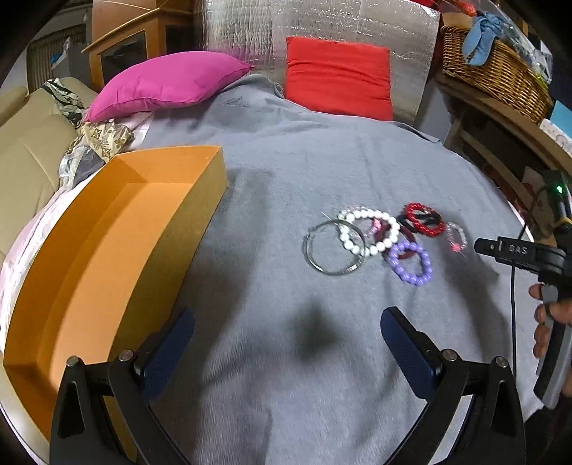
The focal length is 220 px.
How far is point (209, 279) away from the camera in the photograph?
202 mm

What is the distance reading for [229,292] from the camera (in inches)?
7.65

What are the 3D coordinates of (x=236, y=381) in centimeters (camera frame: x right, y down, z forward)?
(-3.8, 10.5, 14.3)

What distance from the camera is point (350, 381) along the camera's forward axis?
145mm

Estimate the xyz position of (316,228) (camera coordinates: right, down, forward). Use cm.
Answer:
(3.5, -2.0, 24.3)

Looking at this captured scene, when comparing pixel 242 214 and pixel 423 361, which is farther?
pixel 242 214

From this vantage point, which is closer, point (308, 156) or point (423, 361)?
point (423, 361)

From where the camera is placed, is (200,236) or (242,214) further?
(242,214)

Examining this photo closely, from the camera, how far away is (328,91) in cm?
60.4

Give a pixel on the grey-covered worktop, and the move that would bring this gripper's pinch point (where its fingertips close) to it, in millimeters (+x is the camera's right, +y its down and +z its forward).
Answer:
(272,150), offset (-23, -201, 229)

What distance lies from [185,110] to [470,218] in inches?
25.63

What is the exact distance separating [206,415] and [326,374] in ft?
0.330

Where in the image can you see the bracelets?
(380,243)

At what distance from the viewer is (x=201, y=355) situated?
0.155 m

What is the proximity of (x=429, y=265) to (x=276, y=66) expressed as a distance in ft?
3.105

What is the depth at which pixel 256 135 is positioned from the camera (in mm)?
411

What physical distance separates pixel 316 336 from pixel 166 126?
21.54 inches

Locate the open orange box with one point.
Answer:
(118, 229)

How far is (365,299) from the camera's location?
7.45 inches

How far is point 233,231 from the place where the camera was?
0.792ft
